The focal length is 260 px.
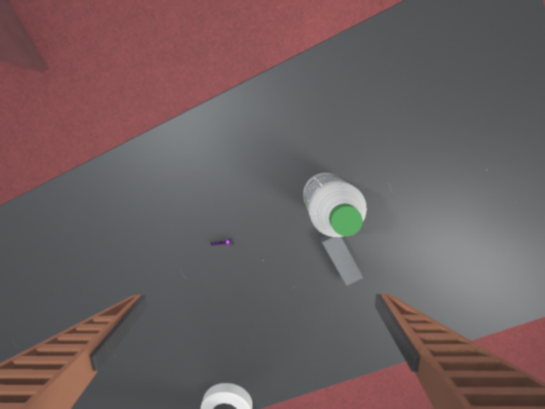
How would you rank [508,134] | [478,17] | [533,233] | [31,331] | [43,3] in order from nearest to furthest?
[478,17] → [508,134] → [533,233] → [31,331] → [43,3]

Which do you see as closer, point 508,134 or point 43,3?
point 508,134

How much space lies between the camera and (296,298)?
0.419m

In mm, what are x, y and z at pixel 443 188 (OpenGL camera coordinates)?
(243, 22, -369)

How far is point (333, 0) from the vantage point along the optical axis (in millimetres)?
1091

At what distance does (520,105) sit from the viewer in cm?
34.0

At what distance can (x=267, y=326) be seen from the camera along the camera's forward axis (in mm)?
434

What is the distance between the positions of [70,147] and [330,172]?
4.686 ft

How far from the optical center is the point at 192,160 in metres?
0.371

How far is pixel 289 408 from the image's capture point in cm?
162.0

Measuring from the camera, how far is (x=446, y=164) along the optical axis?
0.361 metres

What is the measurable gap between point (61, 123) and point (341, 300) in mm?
1502

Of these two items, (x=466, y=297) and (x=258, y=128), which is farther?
(x=466, y=297)

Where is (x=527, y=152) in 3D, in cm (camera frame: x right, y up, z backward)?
(34.8, 7.0, -35.4)

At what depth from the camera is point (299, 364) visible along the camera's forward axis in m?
0.450

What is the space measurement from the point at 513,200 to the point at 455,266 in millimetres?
122

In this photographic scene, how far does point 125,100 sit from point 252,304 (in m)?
1.216
